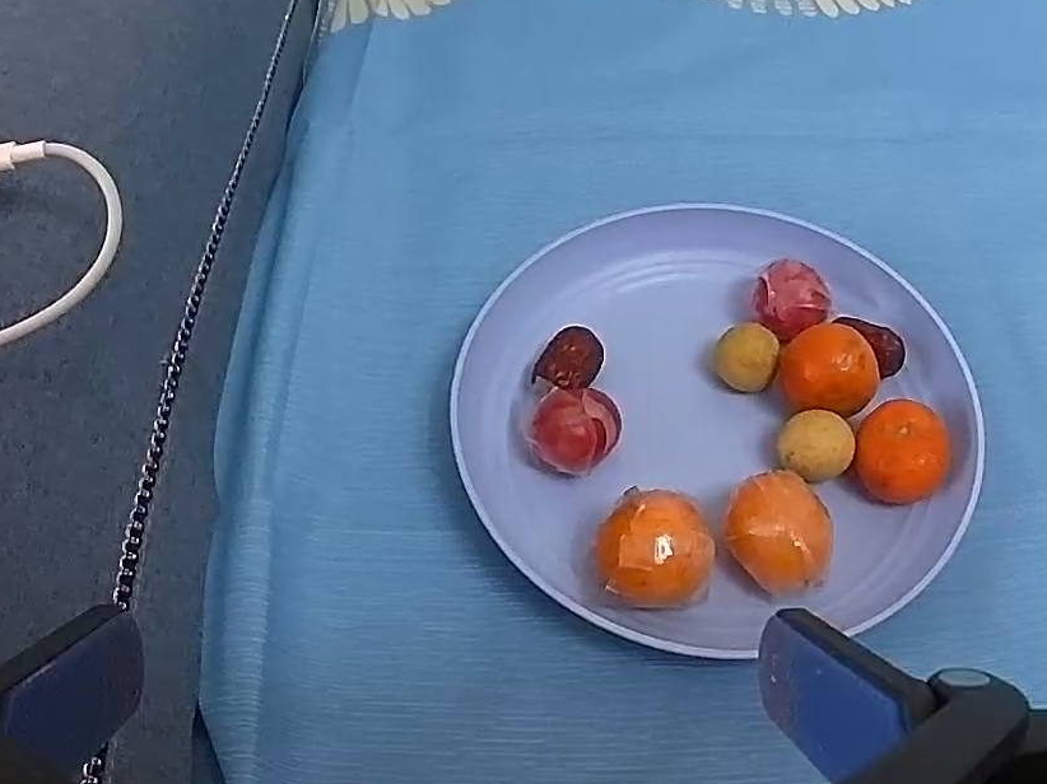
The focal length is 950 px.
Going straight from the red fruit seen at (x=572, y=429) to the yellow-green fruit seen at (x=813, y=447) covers 9 cm.
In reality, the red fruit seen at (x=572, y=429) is 3 cm wide.
